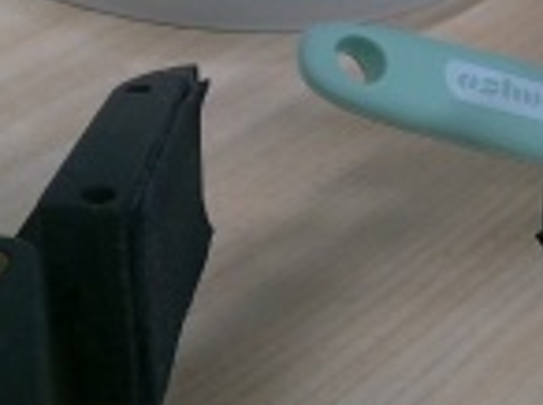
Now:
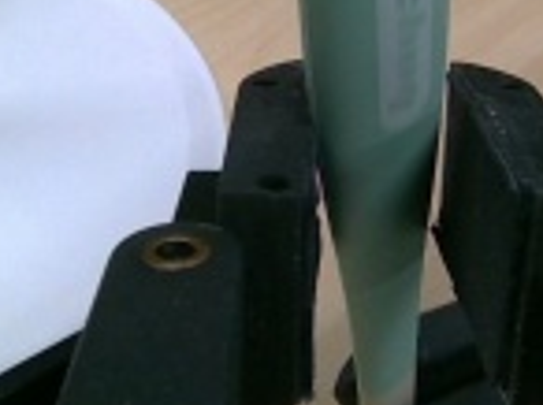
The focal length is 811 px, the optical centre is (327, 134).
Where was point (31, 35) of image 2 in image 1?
out of view
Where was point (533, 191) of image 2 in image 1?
on the gripper
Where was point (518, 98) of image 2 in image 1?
on the gripper
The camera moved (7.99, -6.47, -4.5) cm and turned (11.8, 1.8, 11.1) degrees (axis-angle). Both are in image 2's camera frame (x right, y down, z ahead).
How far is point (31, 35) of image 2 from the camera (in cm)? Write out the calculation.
Same point in image 1: out of view, so can't triangulate
Estimated depth ≈ 29.0 cm
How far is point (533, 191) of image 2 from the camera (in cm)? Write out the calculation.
Same point in image 1: it moves with the camera, so can't triangulate
Estimated depth ≈ 7.8 cm
